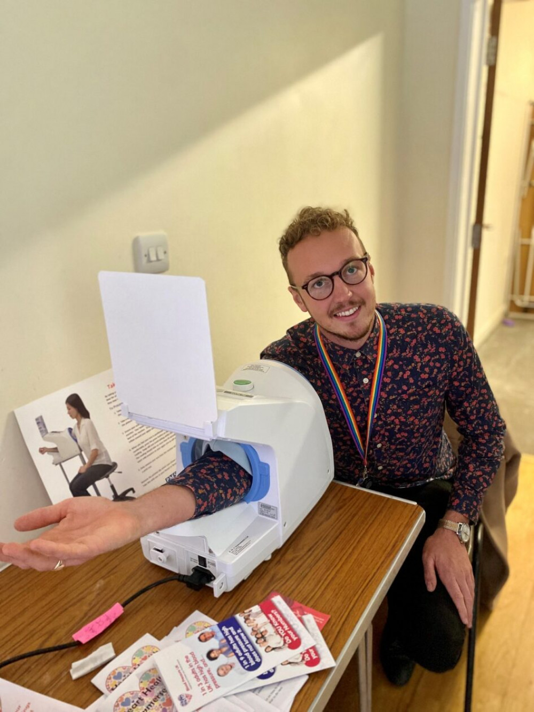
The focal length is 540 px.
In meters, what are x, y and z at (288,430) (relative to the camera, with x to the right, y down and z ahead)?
(0.04, 0.14, 1.04)

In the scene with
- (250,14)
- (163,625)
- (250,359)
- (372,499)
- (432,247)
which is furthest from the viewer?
(432,247)

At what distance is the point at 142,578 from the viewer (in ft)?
3.31

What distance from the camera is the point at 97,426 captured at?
1211mm

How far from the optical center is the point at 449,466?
1.48m

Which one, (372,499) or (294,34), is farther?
(294,34)

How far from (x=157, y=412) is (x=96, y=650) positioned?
0.39 meters

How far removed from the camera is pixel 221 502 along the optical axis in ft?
3.33

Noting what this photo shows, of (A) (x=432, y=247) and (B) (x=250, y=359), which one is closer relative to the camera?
(B) (x=250, y=359)

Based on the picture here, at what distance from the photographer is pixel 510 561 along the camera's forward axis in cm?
188

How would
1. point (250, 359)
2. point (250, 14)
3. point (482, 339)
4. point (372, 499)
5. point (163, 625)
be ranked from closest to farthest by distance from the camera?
point (163, 625)
point (372, 499)
point (250, 14)
point (250, 359)
point (482, 339)

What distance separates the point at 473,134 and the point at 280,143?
121 cm

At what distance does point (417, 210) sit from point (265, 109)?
1202 mm

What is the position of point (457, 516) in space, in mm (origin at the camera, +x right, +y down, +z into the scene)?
(452, 379, 1273)

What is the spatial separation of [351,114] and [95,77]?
46.4 inches

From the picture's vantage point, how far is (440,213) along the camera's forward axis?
98.8 inches

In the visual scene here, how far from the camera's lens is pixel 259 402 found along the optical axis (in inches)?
38.4

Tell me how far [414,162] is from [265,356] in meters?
1.59

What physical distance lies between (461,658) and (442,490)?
22.1 inches

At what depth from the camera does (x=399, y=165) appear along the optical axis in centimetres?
250

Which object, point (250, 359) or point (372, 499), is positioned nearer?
point (372, 499)

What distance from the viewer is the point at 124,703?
0.77m

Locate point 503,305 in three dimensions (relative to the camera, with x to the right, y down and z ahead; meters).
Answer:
(1.90, -0.40, 4.32)
